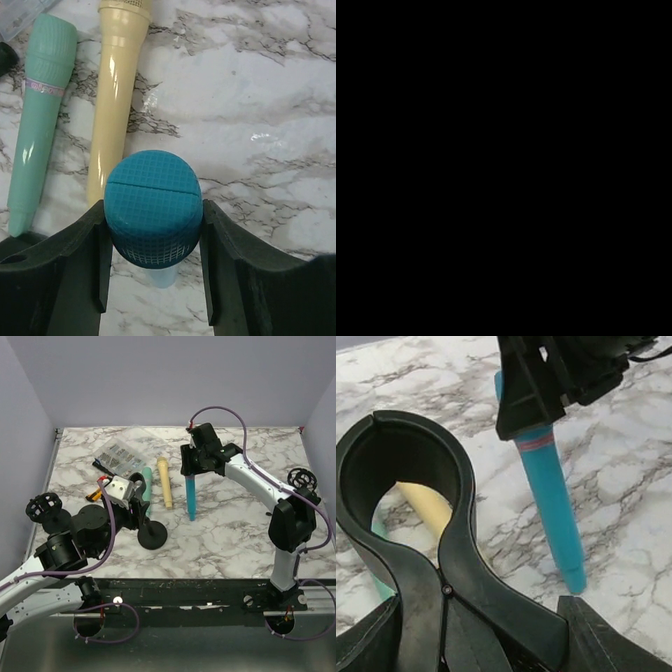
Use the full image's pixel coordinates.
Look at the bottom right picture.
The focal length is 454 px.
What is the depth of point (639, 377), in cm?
67.8
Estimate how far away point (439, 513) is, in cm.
48.8
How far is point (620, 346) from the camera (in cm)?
29.5
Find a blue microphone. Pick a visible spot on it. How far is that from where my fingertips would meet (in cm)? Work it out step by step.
Where the fingertips would meet: pixel (488, 609), depth: about 14.9 cm
Blue microphone: pixel (549, 494), depth: about 42.0 cm
Forward = object depth - fingertip depth = 42.0 - 14.9 = 27.1 cm
Right of the fingertips: about 4.5 cm
Down from the fingertips: about -7.2 cm
Straight-line distance = sqrt(forward^2 + right^2 + down^2) = sqrt(27.1^2 + 4.5^2 + (-7.2)^2) = 28.4 cm
